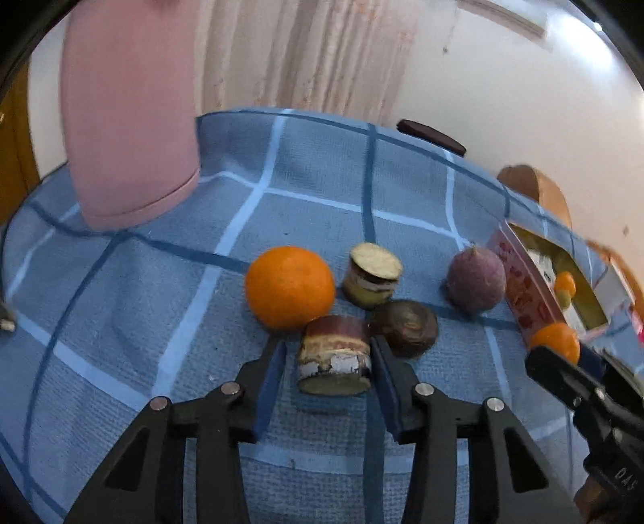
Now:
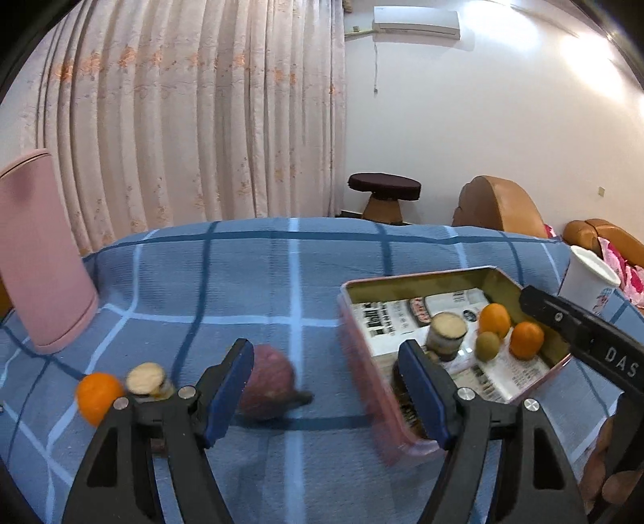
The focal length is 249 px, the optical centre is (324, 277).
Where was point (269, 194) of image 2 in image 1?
hidden
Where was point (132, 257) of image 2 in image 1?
[271, 127]
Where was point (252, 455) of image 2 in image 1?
[470, 347]
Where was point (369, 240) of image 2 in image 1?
[498, 192]
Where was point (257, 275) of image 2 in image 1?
[420, 187]
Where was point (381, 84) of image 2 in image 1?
[452, 47]
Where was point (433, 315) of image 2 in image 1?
hidden
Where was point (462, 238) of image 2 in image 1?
[547, 218]
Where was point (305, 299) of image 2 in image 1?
[456, 221]
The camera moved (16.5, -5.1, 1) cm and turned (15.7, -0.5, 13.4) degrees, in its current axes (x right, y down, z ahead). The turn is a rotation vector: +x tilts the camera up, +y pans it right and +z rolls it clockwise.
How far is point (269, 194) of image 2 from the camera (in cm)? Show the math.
In image 1: hidden, so can't triangulate
Depth ≈ 147.4 cm
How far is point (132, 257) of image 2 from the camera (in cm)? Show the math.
In image 1: (271, 127)
Lens distortion: too large to triangulate
Depth ≈ 25.0 cm
